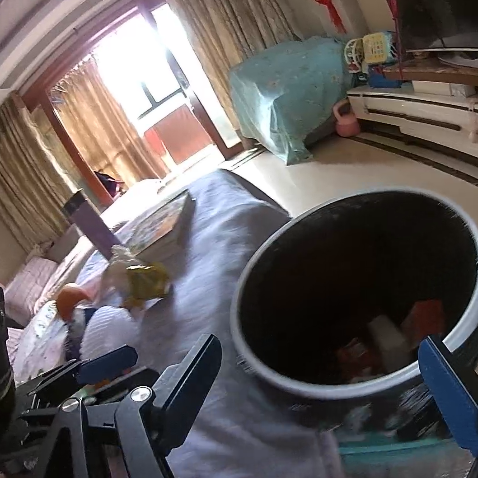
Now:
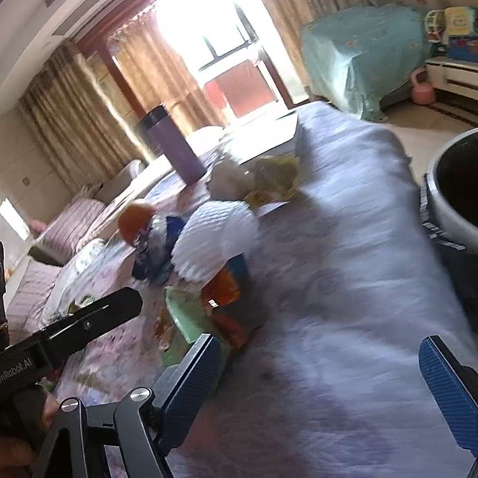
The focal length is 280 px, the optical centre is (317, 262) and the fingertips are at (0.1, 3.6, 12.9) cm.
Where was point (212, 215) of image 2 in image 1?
[99, 323]
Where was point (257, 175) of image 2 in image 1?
[132, 282]
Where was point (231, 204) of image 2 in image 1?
[112, 313]
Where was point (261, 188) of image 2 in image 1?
[137, 292]
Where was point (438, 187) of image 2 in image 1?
[241, 299]
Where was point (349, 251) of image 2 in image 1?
[181, 356]
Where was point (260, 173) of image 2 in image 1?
[134, 279]
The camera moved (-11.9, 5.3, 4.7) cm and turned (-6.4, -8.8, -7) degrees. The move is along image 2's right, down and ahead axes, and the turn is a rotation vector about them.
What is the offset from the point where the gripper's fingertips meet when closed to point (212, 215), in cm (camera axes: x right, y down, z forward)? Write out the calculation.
Match in image 1: (99, 323)
Lens distortion: too large to triangulate
Depth by eye ≈ 23.4 cm
Right of the camera ≈ -9.3 cm
Down from the camera ≈ -4.2 cm
From the fingertips = (right, down, depth) − fingertips = (-9.3, -4.2, 23.4) − (0.1, 3.6, 12.9) = (-9.4, -7.8, 10.5) cm
Is that point where the fingertips would close? no
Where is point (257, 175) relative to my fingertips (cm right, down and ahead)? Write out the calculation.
Match in image 1: (132, 282)
Lens distortion: too large to triangulate
Depth by eye ≈ 26.7 cm
Right of the camera ≈ -6.0 cm
Down from the camera ≈ -8.7 cm
From the fingertips = (right, down, depth) − fingertips = (-6.0, -8.7, 26.7) − (0.1, 3.6, 12.9) = (-6.1, -12.3, 13.8) cm
Is that point where the fingertips would close? no
